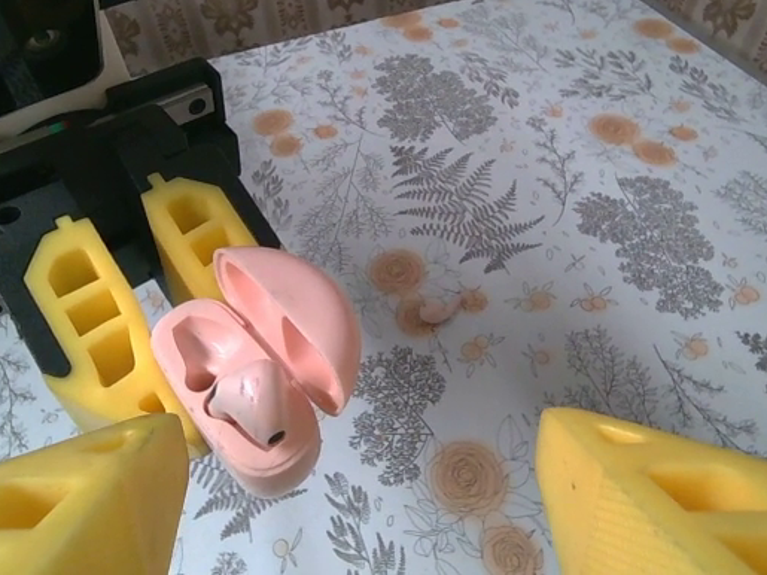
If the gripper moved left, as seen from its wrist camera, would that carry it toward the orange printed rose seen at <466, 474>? No
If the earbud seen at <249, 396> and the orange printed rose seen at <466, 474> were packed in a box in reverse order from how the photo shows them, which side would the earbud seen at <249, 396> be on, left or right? Right
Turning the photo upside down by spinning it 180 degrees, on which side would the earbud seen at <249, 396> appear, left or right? Right
